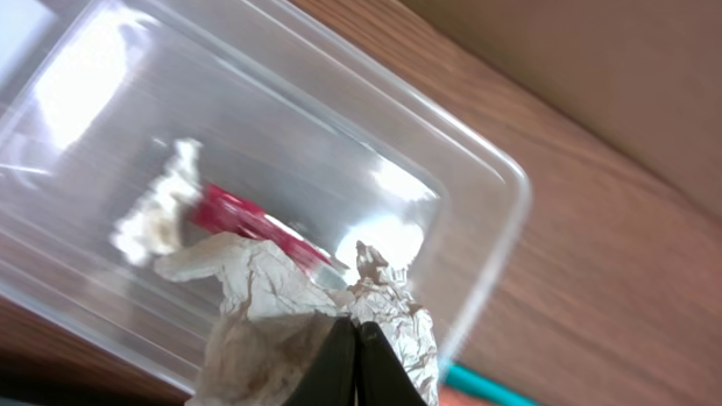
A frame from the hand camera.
(1) Find out if the spot at pixel 462,194 is farther than 130 mm from the camera
Solution: yes
(2) Estimate depth: the spot at pixel 547,369. Give it in mm.
Solution: 321 mm
(3) At which pixel can you see a white scrap, and how far away, in mm?
Solution: 158,214, 260 mm
(4) Where in the image can you see a red wrapper?
Solution: 235,214
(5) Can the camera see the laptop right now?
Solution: no
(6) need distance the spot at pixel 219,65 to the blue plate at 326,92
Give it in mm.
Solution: I don't see the blue plate anywhere in the frame.
